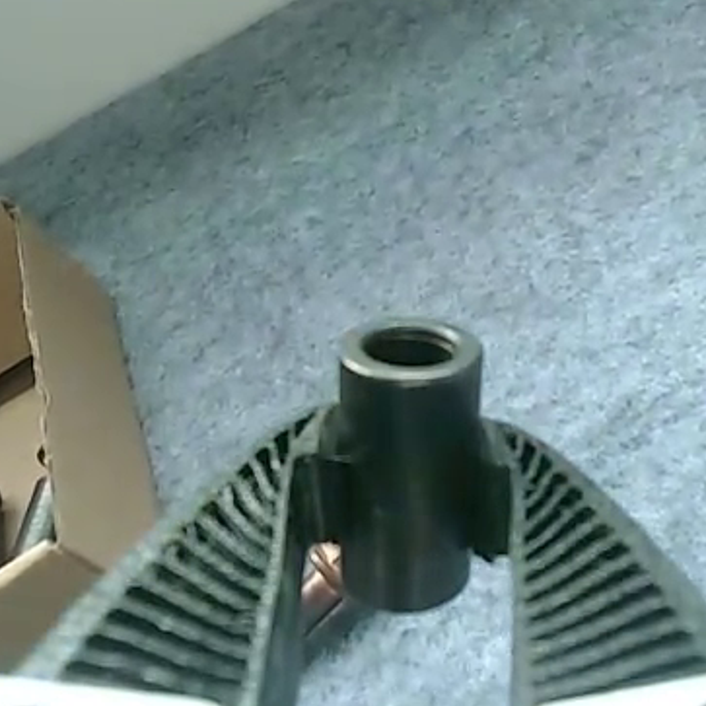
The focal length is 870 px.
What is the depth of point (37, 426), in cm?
29.7
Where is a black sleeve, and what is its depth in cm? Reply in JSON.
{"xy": [411, 529], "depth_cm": 10.7}
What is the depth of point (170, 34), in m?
0.43
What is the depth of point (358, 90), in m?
0.36
